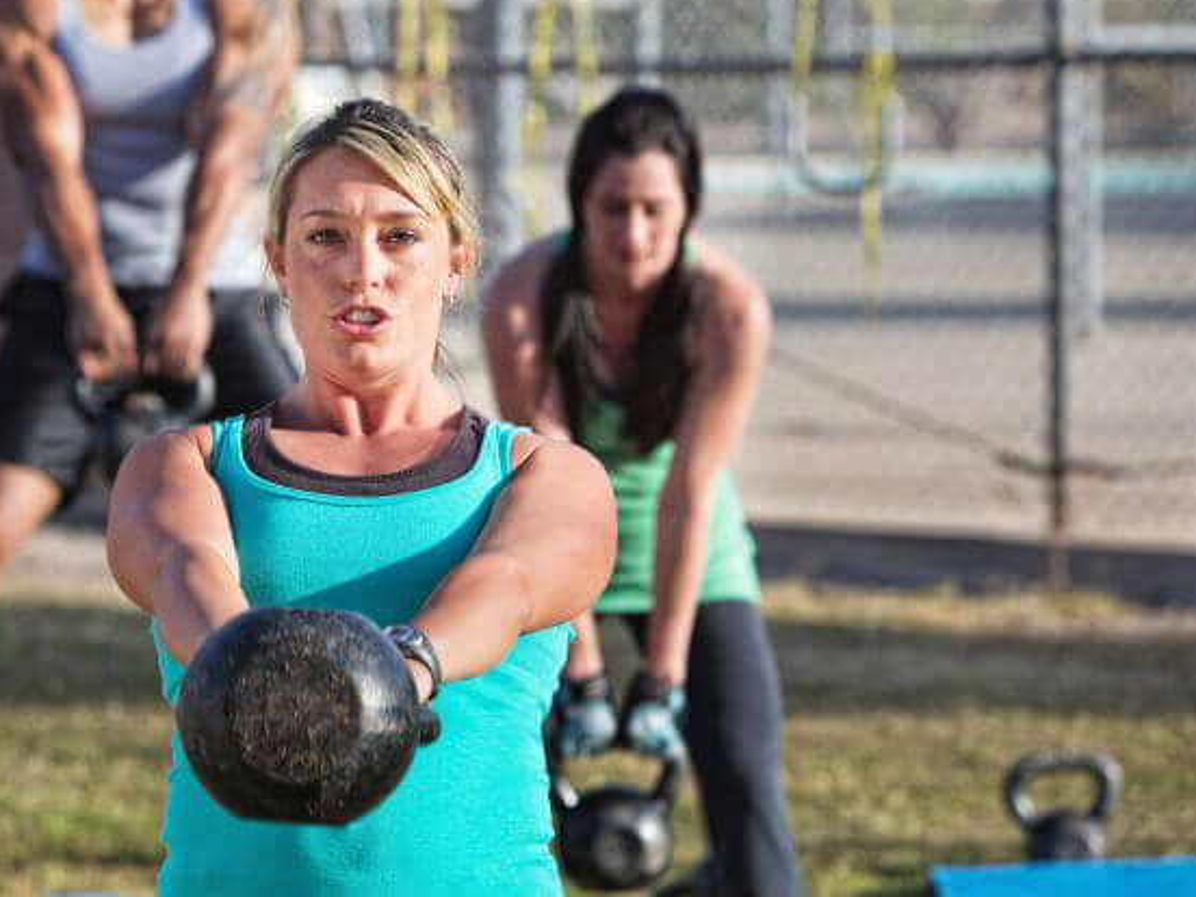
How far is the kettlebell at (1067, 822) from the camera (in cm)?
943.5
